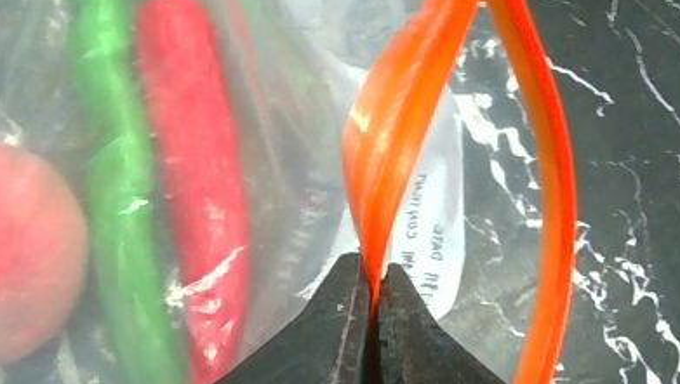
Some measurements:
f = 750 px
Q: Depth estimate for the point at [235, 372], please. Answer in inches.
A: 3.6
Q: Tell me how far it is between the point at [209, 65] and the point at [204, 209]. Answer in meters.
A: 0.059
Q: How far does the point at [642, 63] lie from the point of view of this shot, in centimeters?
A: 34.8
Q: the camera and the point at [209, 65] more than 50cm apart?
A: nope
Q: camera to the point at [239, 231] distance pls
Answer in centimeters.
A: 30.0
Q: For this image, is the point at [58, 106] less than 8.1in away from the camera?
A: nope
